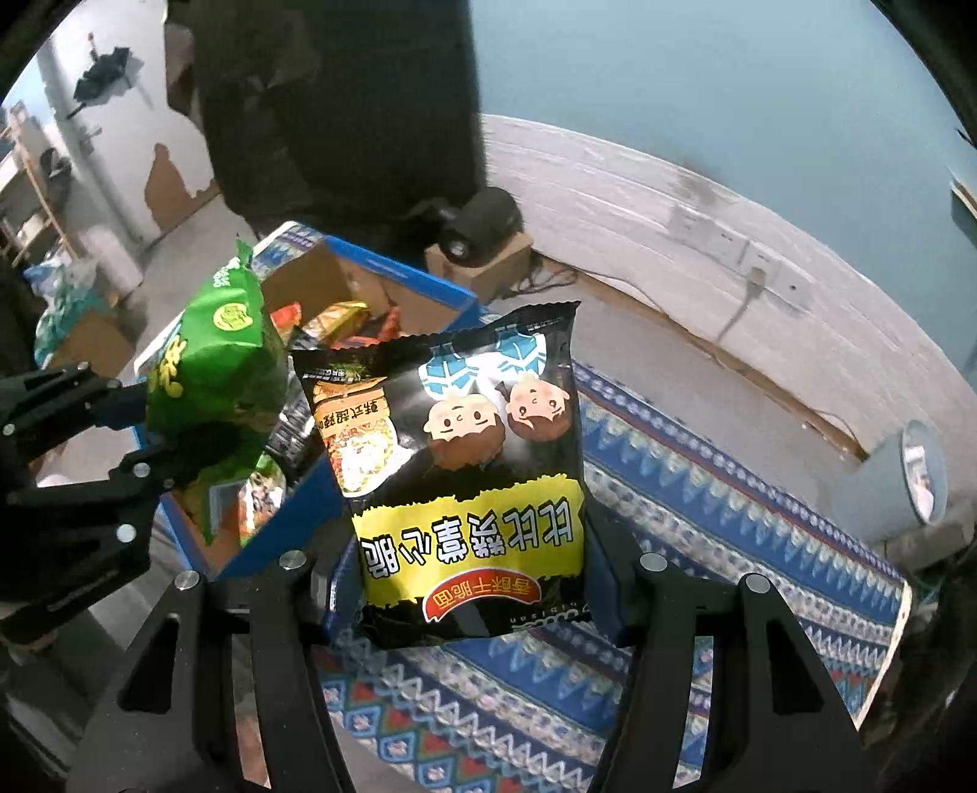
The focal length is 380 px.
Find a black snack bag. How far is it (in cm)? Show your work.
Pixel: (452, 436)
Opposite edges: (347, 501), (581, 457)
Size in pixels = sqrt((581 - 347)^2 + (501 - 457)^2) = 238 px
Real size ≈ 6.1 cm
Distance = focal length * real size / size in pixels = 380 * 6.1 / 238 = 9.7 cm
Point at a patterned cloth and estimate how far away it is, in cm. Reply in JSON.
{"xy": [520, 711], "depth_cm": 22.0}
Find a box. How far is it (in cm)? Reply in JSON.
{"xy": [303, 265], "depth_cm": 38.1}
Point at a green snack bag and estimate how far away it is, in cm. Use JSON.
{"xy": [221, 365], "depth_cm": 10.2}
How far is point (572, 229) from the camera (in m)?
0.85
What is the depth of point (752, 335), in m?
0.69
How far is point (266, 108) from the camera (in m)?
0.41
